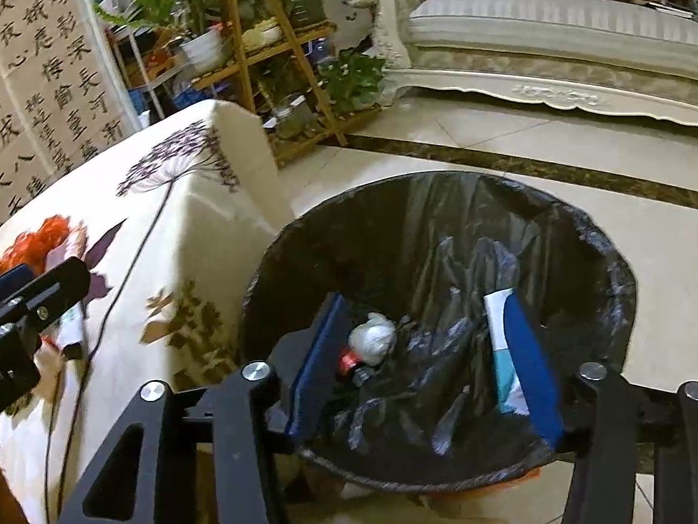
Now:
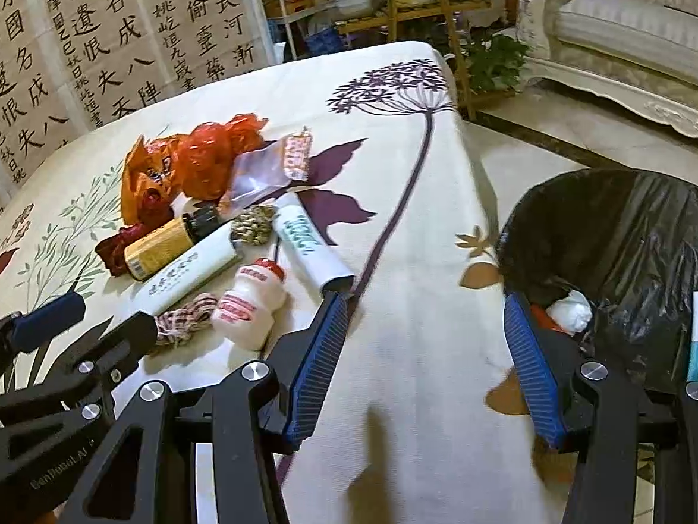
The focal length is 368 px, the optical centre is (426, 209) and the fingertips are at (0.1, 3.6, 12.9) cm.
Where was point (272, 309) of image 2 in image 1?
[55, 372]
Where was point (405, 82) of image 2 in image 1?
[171, 152]
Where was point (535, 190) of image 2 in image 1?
[291, 226]
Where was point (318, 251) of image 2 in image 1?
[69, 326]
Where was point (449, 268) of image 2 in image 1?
[137, 328]
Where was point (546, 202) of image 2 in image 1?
[308, 235]
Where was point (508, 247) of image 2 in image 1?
[262, 290]
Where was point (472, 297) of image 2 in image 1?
[144, 351]
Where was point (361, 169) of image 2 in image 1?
[115, 249]
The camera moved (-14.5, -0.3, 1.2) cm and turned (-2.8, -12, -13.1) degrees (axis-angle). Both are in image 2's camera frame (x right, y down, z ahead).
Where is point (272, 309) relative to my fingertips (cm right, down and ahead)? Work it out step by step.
Same point in image 1: (55, 372)
Lens distortion: too large to triangulate
Depth ≈ 15.2 cm
Right of the camera ≈ -7.0 cm
Down from the camera ≈ 4.5 cm
From the fingertips = (right, down, depth) - fingertips = (-7.0, 4.5, 15.2) - (0.1, 3.6, 12.9) = (-7.1, 0.9, 2.3) cm
Between the fingers? no
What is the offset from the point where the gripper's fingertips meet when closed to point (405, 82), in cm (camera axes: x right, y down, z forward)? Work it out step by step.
Same point in image 1: (171, 152)
Lens distortion: too large to triangulate
Depth ≈ 32.4 cm
Right of the camera ≈ -2.0 cm
Down from the camera ≈ -11.7 cm
From the fingertips = (right, down, depth) - fingertips = (-2.0, -11.7, 32.4) - (0.1, 3.6, 12.9) = (-2.1, -15.3, 19.5) cm
Between the fingers? no
